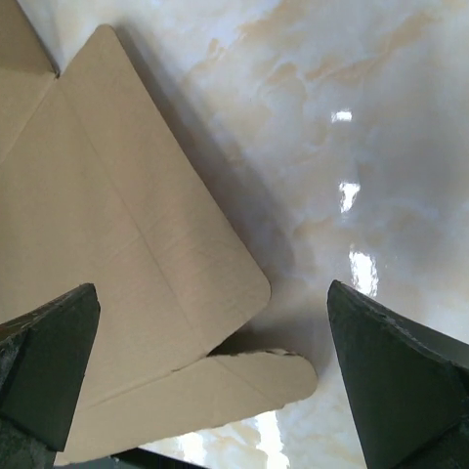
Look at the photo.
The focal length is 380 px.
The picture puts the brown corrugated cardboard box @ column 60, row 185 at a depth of 24 centimetres.
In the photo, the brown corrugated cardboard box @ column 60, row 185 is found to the left of the gripper.
